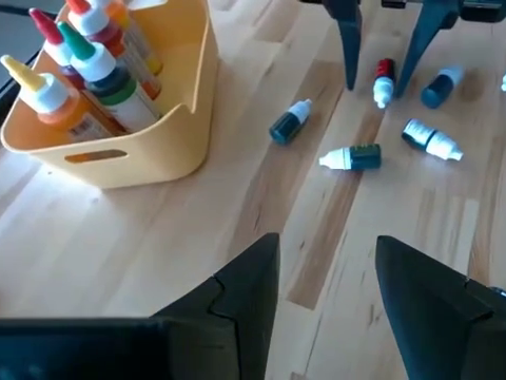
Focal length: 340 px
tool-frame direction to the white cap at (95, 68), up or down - Up.
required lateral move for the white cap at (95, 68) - Left.
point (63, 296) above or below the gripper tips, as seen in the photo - Below.
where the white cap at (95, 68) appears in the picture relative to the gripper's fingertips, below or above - Above.
